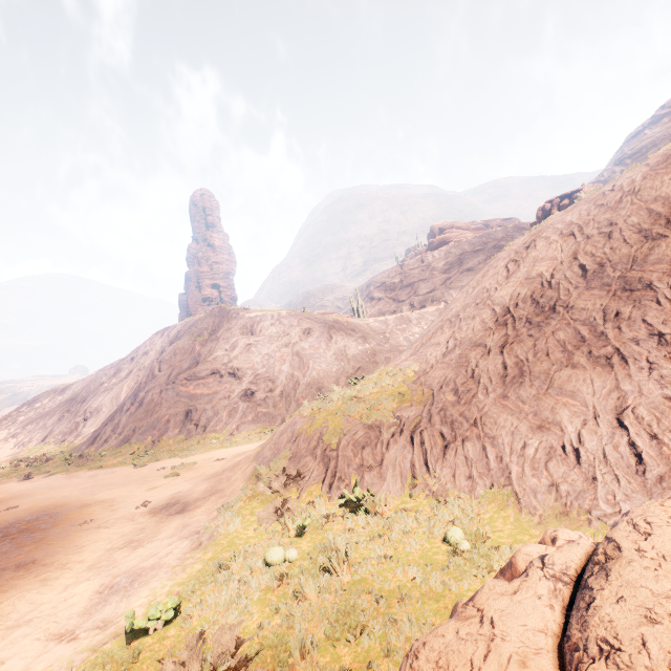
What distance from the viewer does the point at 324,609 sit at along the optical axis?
4.49 meters

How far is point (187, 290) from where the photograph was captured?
63.5 m

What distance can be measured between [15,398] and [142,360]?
183 ft

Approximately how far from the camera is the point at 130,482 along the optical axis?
14375 millimetres

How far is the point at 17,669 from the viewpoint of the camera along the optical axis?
15.0 ft

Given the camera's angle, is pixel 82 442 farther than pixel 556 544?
Yes

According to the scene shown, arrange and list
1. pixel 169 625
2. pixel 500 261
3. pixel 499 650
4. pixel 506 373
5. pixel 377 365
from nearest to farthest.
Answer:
pixel 499 650, pixel 169 625, pixel 506 373, pixel 500 261, pixel 377 365

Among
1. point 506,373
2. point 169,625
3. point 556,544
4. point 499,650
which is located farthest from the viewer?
point 506,373

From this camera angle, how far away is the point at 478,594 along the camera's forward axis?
211 centimetres

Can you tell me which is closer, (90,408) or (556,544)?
(556,544)

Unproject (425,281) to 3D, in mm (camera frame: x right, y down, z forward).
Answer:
(13944, -8399, 52188)

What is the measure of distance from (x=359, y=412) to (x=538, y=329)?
558 centimetres

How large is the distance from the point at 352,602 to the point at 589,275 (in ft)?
31.5

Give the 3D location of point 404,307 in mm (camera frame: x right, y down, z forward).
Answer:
(10708, -4332, 52312)

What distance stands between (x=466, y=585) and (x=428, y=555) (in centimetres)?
93

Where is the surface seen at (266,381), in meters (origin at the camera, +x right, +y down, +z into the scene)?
(-5.17, 3.43, 25.27)

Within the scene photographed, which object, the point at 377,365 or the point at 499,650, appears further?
the point at 377,365

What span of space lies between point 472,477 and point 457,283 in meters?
44.1

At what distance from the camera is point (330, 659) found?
152 inches

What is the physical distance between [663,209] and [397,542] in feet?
34.0

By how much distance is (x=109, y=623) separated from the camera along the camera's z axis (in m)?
5.23

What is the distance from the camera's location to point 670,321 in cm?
680

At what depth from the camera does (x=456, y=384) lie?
9.43m
